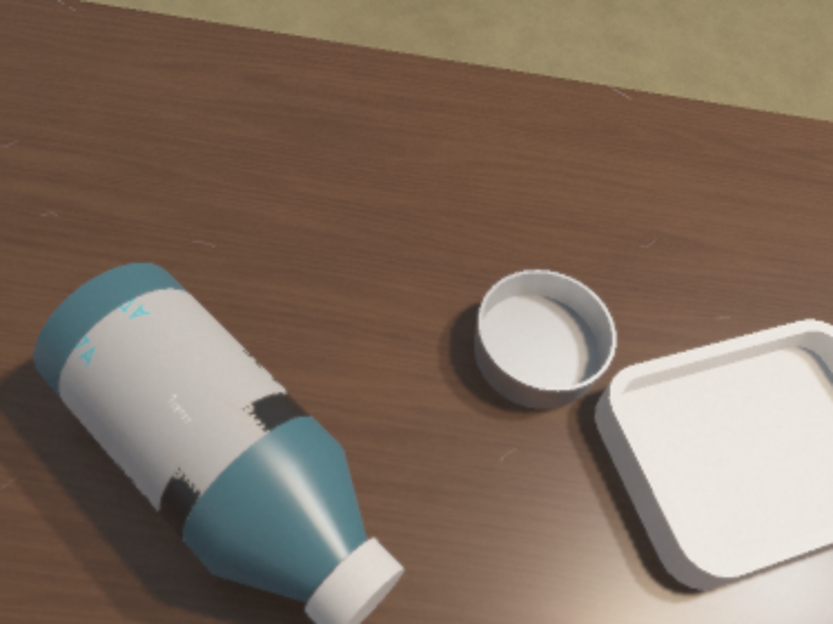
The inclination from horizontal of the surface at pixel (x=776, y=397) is 0 deg.
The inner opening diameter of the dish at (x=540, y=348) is 5.3 centimeters.
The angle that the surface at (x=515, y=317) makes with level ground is 0 deg.
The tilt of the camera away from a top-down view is 32 deg.
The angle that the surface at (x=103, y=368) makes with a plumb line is 58 deg.
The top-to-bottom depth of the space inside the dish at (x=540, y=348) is 1.5 centimeters.
